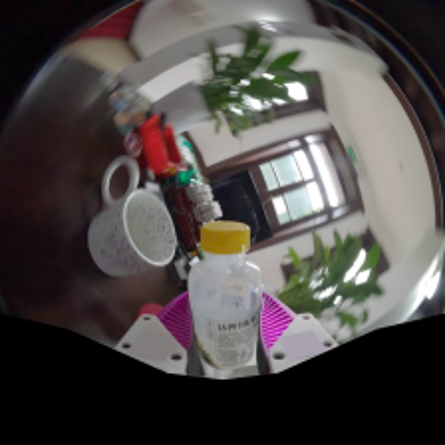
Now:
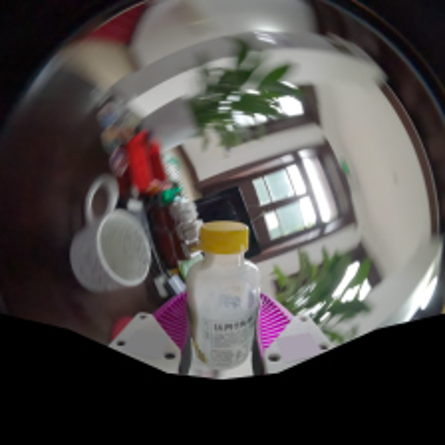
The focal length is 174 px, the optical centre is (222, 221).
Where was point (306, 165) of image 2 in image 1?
[313, 150]
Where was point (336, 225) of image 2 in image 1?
[344, 211]
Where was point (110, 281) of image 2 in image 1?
[138, 261]
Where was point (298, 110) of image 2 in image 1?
[304, 96]
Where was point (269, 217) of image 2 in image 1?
[277, 202]
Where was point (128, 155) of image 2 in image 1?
[141, 139]
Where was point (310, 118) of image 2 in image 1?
[316, 104]
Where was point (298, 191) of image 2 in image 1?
[306, 176]
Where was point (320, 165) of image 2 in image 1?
[326, 150]
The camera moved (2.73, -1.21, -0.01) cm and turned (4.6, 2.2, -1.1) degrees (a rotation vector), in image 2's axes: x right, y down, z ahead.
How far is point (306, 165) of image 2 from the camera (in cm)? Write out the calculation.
Same point in image 1: (313, 150)
Lens distortion: too large to triangulate
Depth by eye: about 330.7 cm
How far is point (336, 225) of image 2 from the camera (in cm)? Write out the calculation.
Same point in image 1: (344, 211)
Lens distortion: too large to triangulate
Depth by eye: about 302.4 cm
